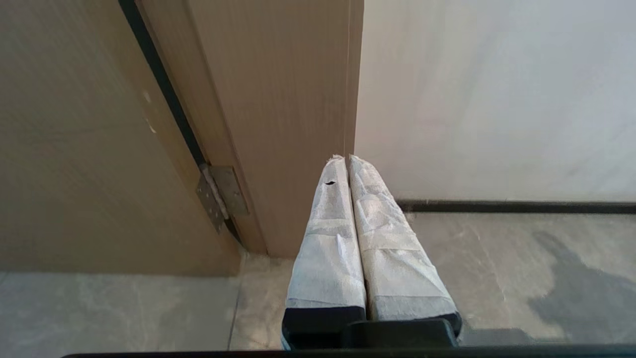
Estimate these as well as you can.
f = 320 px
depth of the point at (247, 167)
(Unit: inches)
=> 22 inches or so.
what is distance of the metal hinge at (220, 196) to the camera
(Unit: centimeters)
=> About 64 centimeters.
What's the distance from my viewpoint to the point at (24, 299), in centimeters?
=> Roughly 77 centimeters.
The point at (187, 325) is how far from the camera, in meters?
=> The depth is 0.71 meters.
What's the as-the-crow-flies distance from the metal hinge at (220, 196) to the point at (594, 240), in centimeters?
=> Straight line: 94 centimeters.
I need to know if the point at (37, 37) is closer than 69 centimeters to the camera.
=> yes
